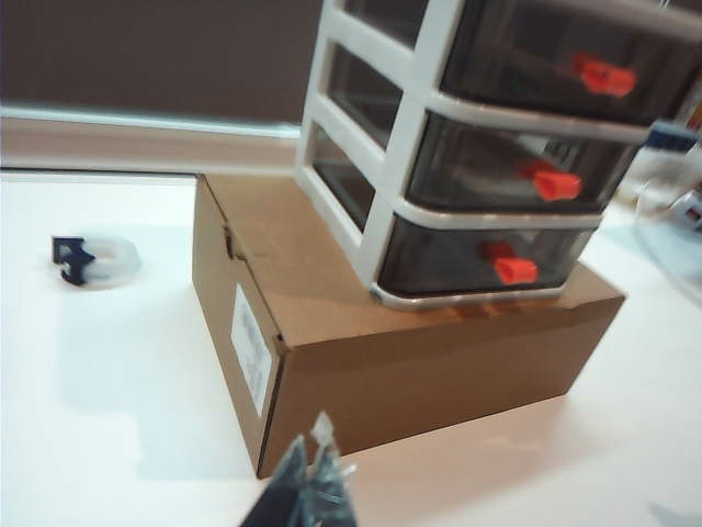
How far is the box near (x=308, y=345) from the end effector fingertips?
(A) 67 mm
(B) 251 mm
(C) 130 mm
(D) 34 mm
(C) 130 mm
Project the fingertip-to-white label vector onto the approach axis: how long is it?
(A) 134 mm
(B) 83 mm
(A) 134 mm
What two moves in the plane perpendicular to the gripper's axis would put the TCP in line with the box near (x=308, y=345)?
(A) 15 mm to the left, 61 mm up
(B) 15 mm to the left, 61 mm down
(B) 15 mm to the left, 61 mm down
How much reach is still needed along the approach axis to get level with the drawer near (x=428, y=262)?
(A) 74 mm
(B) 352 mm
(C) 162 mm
(C) 162 mm
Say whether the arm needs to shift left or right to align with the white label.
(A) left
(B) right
(A) left
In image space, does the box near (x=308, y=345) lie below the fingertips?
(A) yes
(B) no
(B) no
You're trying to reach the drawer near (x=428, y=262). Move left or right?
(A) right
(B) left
(A) right
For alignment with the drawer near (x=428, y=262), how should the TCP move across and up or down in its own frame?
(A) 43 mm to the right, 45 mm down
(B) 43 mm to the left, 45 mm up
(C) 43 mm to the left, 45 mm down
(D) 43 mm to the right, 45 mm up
(A) 43 mm to the right, 45 mm down
